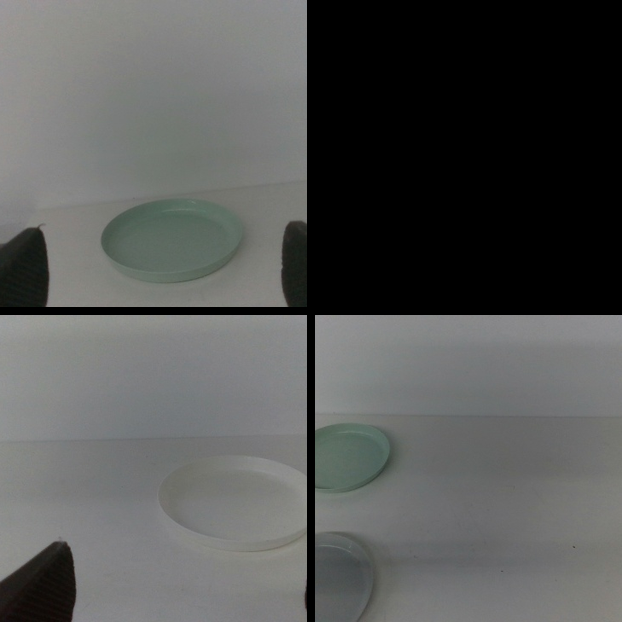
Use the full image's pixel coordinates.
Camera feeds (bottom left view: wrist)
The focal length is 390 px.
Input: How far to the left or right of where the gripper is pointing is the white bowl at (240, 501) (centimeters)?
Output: 7.6 cm right, approximately.
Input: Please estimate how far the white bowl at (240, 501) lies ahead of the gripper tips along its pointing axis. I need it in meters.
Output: 0.321 m from the fingertips.
